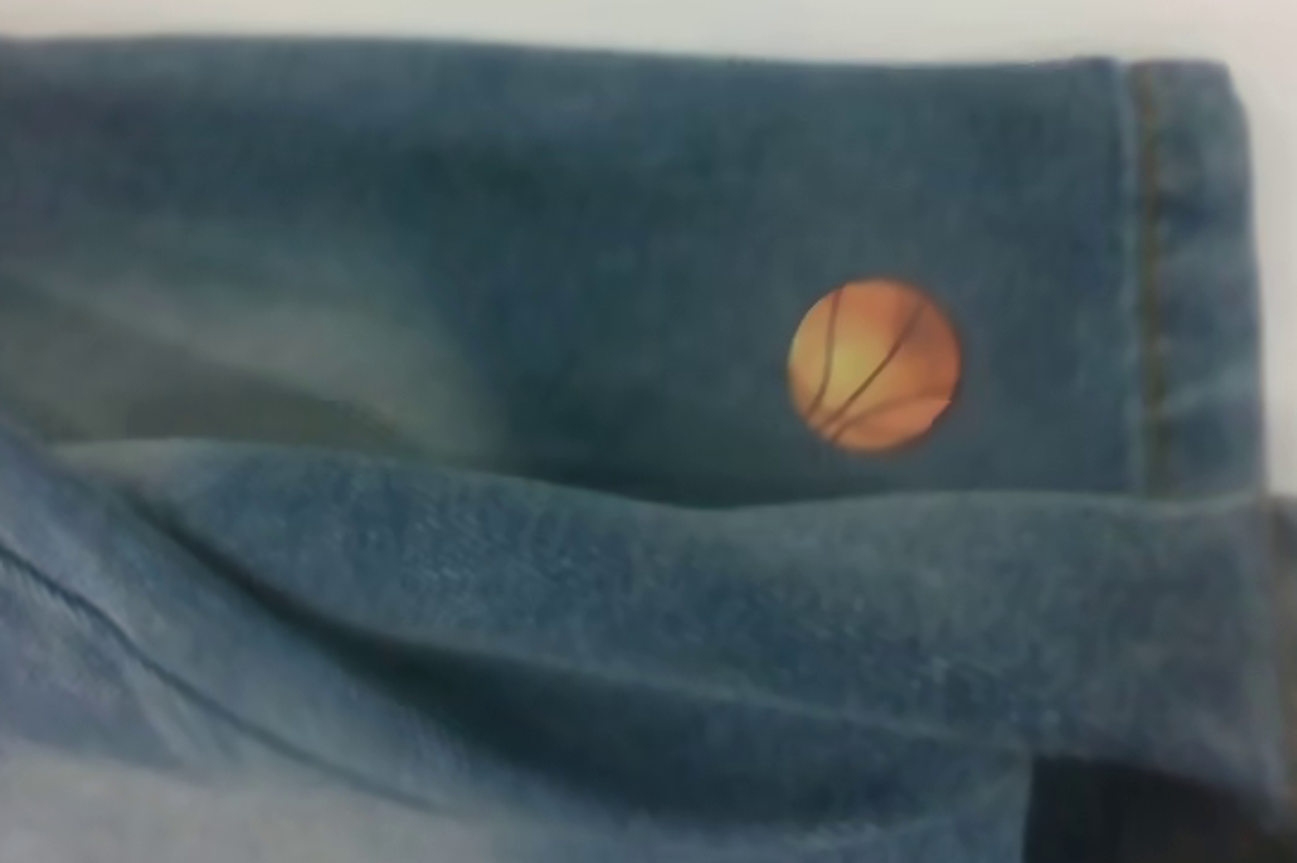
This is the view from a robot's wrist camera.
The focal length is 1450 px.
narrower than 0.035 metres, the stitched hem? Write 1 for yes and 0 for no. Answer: 1
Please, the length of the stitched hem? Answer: Around 0.074 metres, longest side.
